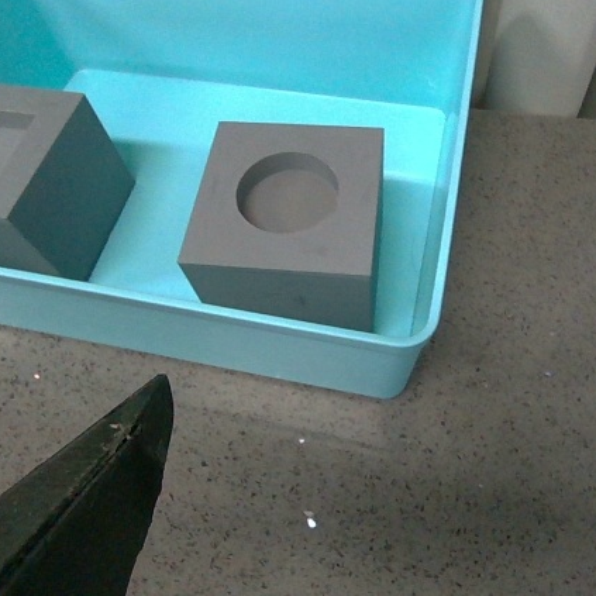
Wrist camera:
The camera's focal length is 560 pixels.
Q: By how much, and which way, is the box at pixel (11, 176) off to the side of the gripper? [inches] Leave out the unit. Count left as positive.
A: 7.1
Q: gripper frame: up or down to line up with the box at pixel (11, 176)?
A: down
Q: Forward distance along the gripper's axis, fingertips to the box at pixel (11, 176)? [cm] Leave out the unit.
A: 19.5
